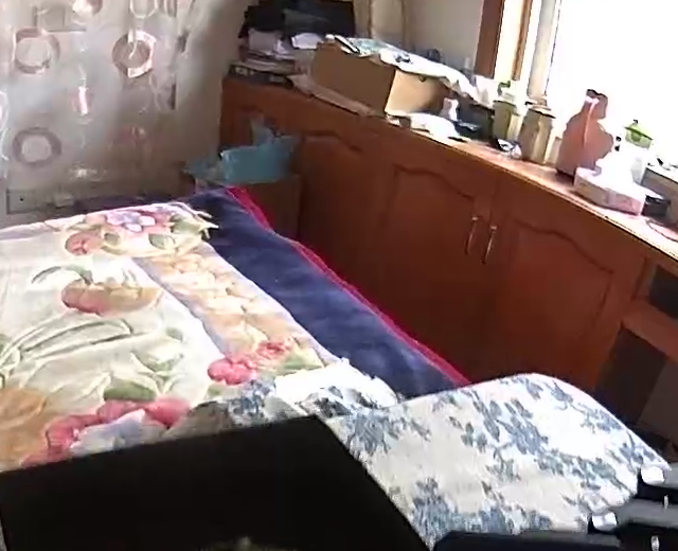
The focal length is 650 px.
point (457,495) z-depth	1.0 feet.
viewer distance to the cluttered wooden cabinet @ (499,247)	5.0 feet.
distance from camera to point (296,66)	6.7 feet.
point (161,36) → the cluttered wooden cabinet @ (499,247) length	4.0 feet.
